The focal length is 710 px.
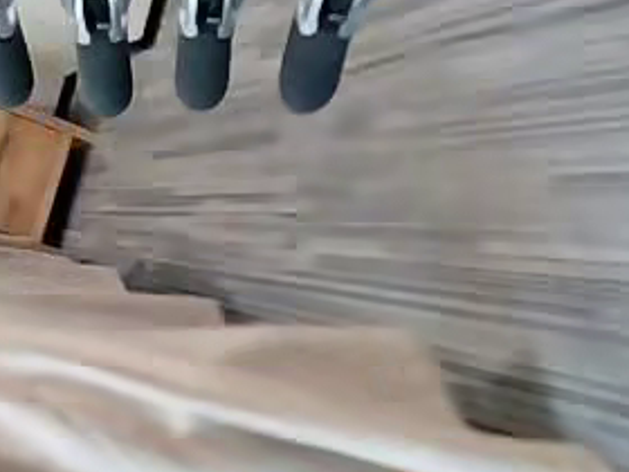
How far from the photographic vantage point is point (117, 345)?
49.9cm

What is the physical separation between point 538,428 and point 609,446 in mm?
61

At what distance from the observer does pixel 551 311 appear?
28.62 inches

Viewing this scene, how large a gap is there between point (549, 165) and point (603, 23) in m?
0.14

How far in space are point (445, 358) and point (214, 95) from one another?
0.65 metres

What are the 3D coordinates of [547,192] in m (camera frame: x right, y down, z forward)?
(0.212, -0.043, 0.766)

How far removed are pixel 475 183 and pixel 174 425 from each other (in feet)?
1.58

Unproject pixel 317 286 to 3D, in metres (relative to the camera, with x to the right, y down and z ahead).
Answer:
(0.002, 0.066, 0.958)

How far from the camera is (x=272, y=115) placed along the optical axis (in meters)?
1.15

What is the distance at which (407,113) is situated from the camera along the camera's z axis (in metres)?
0.93

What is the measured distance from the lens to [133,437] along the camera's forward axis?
1.454 feet

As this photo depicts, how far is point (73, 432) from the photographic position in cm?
42.7

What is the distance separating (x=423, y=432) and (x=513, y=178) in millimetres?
350

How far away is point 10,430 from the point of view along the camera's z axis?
41.4 centimetres

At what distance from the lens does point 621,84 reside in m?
0.74

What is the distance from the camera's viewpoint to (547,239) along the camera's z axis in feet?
2.47

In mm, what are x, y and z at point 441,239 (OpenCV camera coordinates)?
(130, 3, 838)
